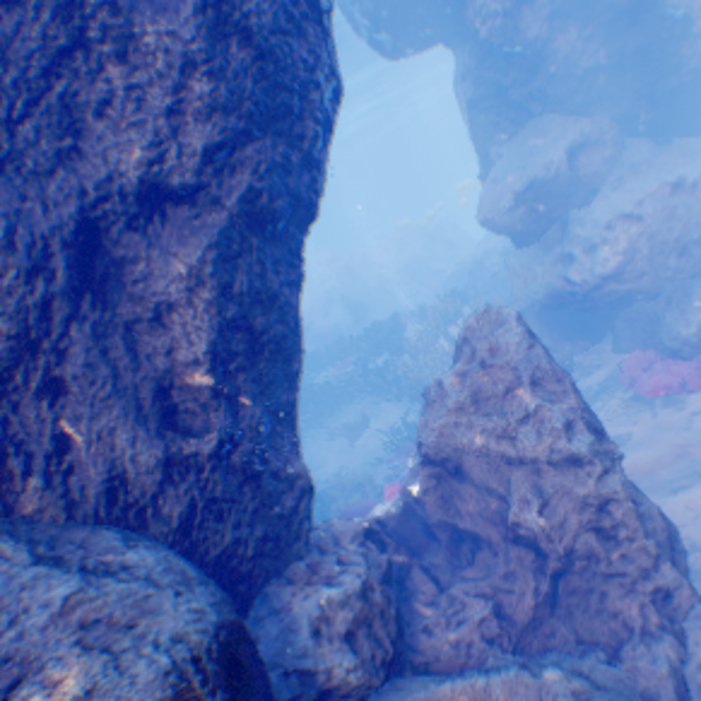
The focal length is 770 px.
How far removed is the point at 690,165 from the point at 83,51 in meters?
13.3

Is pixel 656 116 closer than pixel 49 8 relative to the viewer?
No

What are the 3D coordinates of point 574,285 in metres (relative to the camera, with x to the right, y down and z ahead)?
(4.75, -1.36, 15.78)

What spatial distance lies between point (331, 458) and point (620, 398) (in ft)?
26.3

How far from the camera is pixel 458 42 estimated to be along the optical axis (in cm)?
1872

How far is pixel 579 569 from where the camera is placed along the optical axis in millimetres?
7687

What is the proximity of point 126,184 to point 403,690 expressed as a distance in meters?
4.33

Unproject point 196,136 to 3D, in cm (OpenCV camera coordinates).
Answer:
(-103, -152, 611)

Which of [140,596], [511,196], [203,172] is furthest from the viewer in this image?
[511,196]

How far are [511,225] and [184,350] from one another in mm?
12221

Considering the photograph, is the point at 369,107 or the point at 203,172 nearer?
the point at 203,172

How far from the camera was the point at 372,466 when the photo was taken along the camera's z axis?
18.6 metres

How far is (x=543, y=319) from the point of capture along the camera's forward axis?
1769cm

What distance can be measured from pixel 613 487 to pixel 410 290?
2693 cm

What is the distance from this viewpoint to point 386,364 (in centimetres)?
2149

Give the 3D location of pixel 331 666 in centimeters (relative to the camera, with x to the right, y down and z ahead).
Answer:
(-11, 226, 548)

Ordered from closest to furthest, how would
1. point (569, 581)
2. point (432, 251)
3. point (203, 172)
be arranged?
point (203, 172), point (569, 581), point (432, 251)

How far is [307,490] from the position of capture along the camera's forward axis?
695 centimetres

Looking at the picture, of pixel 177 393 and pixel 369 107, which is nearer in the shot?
pixel 177 393

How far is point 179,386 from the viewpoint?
6.00 metres

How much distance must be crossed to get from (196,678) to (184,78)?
13.6ft

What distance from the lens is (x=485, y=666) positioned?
20.2 feet

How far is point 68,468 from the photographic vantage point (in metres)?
5.23
